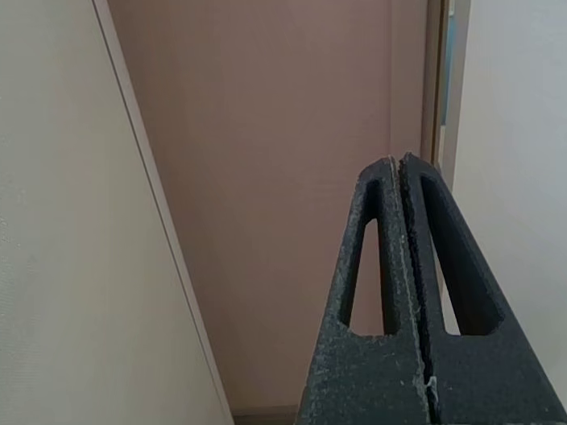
By what amount is pixel (307,318) deeper than pixel (461,106)? Answer in inches. Answer: Pixel (307,318) sits 13 in further back.
Need to know the nearer one: pixel (175,266) or pixel (74,63). Answer: Pixel (74,63) is closer.
Along the viewing direction, how far away is pixel (279,6)? Answer in inches. Answer: The depth is 20 in.
